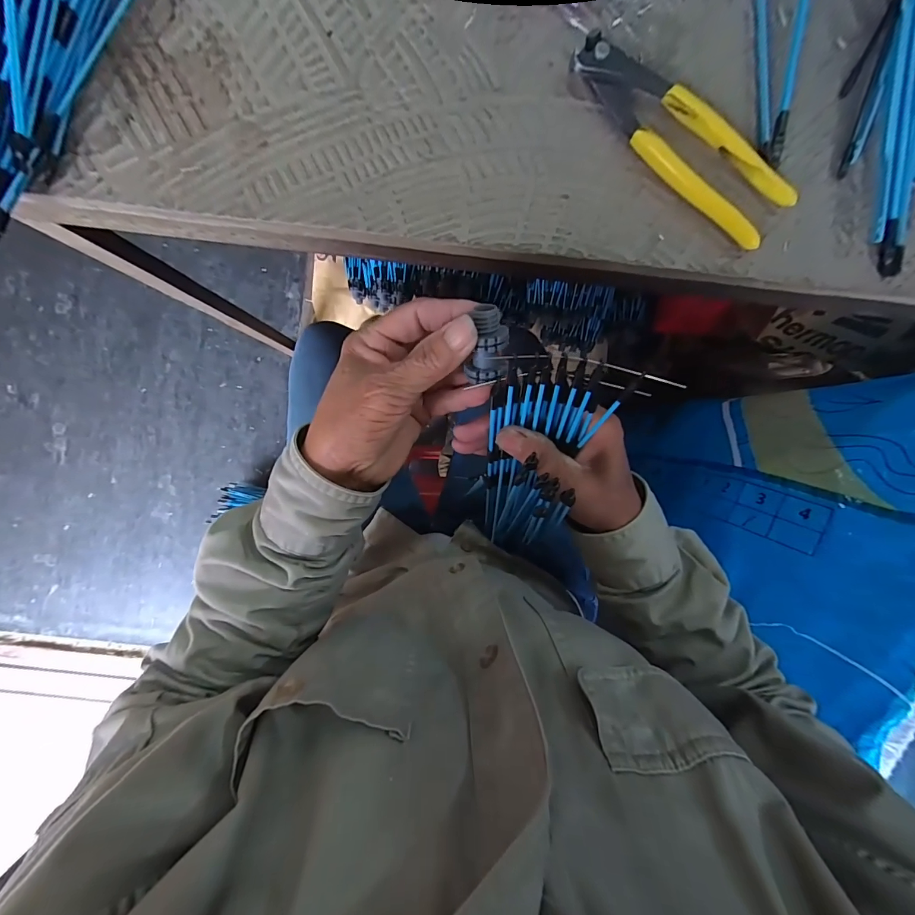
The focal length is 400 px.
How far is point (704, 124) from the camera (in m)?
0.250
